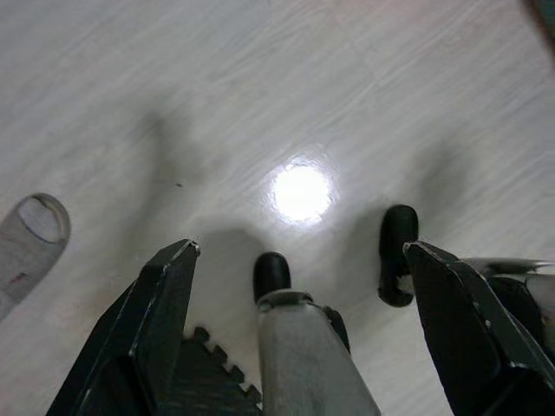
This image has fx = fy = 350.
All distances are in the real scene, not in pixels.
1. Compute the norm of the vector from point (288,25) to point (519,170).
20.0 inches
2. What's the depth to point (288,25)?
24.1 inches
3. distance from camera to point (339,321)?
12.0 inches
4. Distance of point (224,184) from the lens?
24.9 inches
